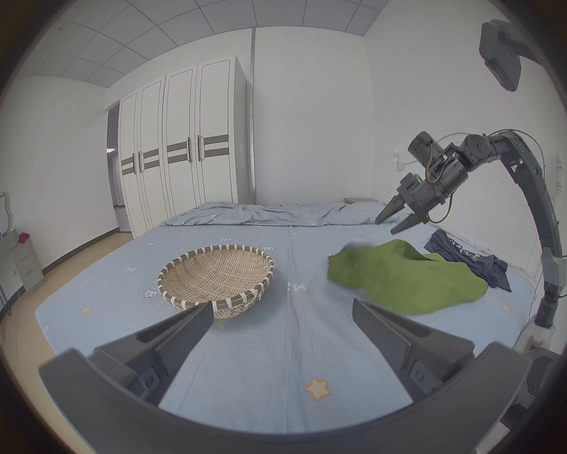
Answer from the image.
**Question:** Estimate the distance between the camera and pixel 239,256. In cm, please. Reply in plain English.
**Answer:** Roughly 47.1 centimetres from the viewpoint.

**Question:** Of pixel 376,192 and pixel 257,207, is the latter farther from the camera? Return a boolean.
**Answer:** False

**Question:** How far away from the viewer does pixel 277,88 sit in cm? Reply in plain English.
**Answer:** The camera is 144.9 centimetres from pixel 277,88.

